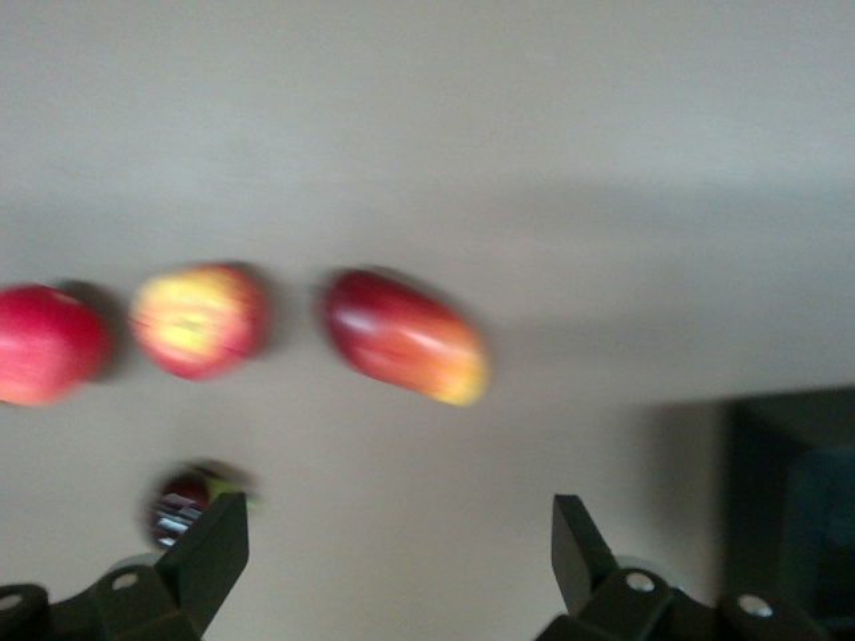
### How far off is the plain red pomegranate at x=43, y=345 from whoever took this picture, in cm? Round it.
Estimated at 32 cm.

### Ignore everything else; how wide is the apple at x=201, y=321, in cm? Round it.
I'd say 9 cm.

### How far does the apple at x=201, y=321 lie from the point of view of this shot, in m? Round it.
The camera is 0.32 m from the apple at x=201, y=321.

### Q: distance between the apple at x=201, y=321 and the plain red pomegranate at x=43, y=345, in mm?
~103 mm

